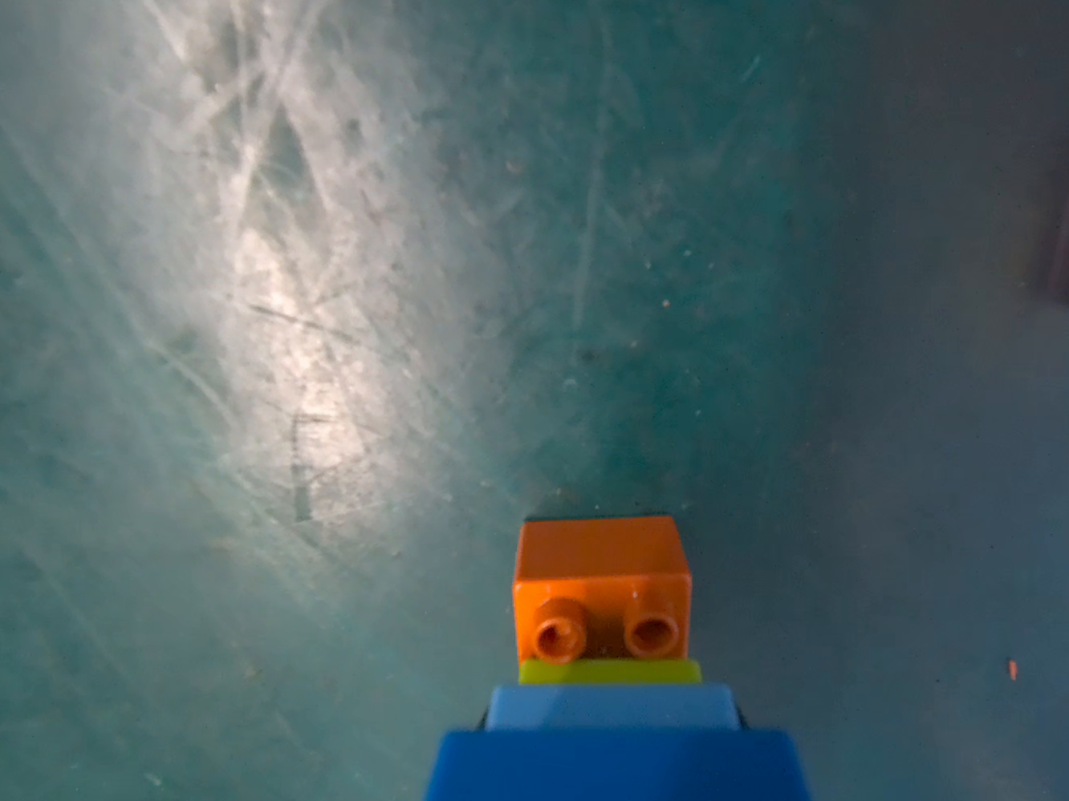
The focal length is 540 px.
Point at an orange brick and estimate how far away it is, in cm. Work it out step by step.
Pixel: (603, 576)
Edge pixels: (512, 593), (690, 586)
Apparent span = √((690 - 512)² + (593 - 586)²) = 178 px
Actual span ≈ 3.0 cm
Depth = focal length × actual span / apparent span = 540 × 3.0 / 178 = 9.1 cm
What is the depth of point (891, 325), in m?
0.101
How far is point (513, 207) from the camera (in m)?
0.088
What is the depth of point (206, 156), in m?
0.082
